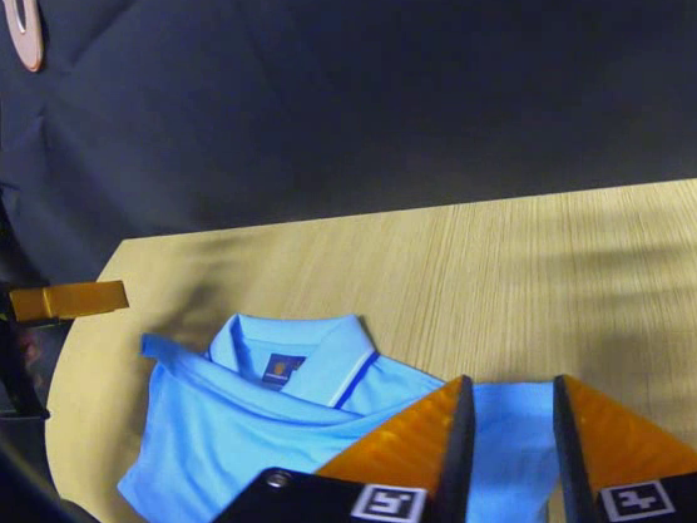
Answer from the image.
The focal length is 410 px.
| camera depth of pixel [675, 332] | 0.175 meters |
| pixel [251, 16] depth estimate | 0.201 meters |
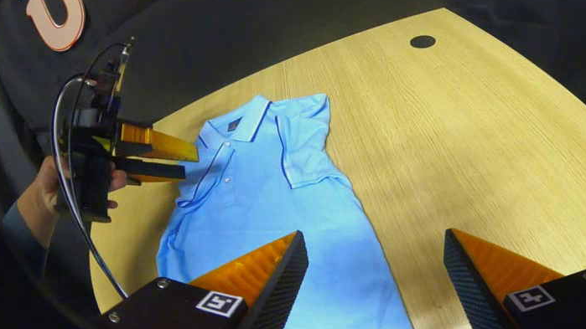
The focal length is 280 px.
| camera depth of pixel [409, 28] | 0.478 meters |
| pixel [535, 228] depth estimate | 0.185 meters |
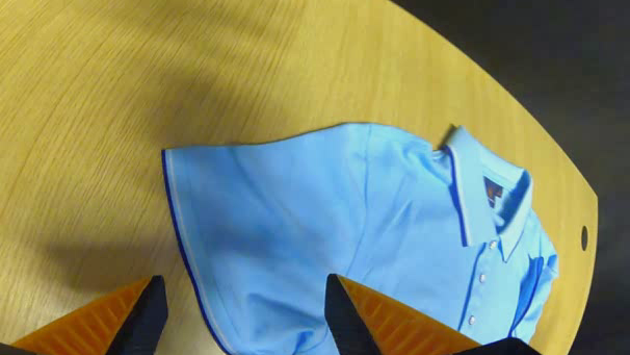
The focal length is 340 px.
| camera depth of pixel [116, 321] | 0.097 meters |
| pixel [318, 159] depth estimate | 0.236 meters |
